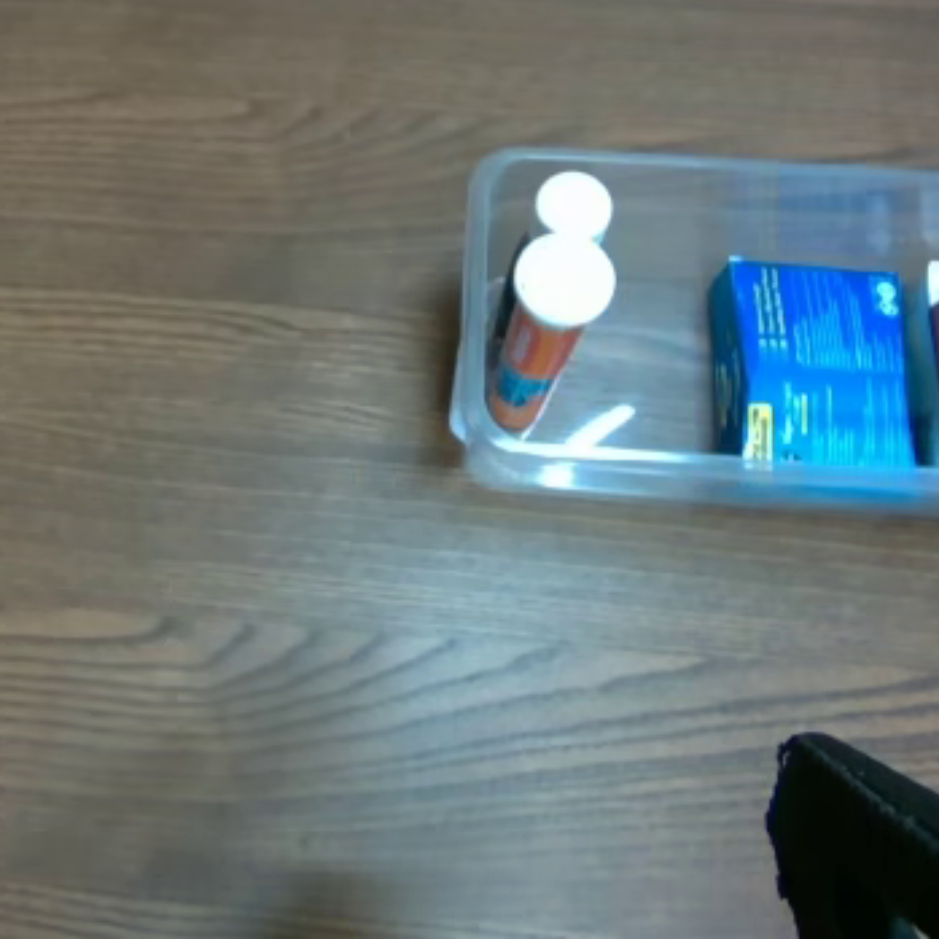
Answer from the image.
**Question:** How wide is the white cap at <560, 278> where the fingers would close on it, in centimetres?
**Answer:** 3.4cm

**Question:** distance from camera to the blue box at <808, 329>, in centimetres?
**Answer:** 40.6cm

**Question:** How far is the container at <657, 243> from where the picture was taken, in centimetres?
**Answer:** 41.4cm

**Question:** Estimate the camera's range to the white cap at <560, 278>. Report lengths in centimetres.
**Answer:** 29.9cm

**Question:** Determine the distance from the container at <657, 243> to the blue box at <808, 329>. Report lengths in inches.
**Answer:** 3.2in

